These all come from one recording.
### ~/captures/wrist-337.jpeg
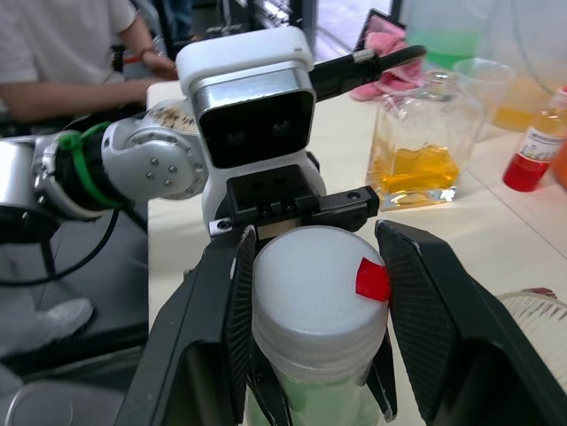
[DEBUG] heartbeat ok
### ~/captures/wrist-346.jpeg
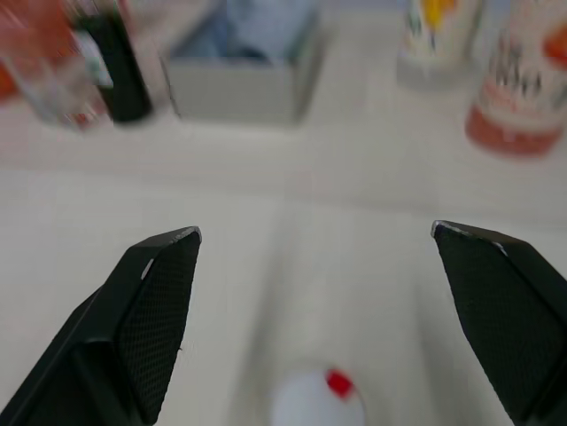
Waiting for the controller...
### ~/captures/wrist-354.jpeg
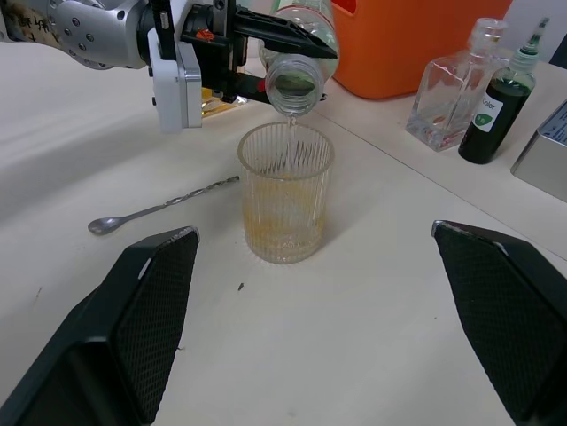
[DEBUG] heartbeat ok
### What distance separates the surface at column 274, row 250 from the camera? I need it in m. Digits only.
0.279

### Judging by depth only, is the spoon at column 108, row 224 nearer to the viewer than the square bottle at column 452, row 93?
yes

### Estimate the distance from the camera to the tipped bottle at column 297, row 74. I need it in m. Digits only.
0.243

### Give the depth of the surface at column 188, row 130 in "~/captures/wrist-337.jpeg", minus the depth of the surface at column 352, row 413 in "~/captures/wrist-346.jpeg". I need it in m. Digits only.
0.084

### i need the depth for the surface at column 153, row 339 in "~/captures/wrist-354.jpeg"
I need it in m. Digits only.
0.069

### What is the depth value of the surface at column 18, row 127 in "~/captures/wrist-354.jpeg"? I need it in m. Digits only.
0.399

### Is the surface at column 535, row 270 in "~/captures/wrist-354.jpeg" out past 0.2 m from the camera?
no

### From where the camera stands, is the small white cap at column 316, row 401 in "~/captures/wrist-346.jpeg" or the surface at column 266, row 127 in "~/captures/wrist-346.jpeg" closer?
small white cap at column 316, row 401 in "~/captures/wrist-346.jpeg"

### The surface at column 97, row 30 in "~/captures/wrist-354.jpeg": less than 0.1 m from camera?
no

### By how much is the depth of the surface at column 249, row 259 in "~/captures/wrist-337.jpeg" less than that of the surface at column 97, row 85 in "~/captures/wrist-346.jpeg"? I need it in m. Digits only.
0.187

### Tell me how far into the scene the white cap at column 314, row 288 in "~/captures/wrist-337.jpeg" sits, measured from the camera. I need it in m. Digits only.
0.090

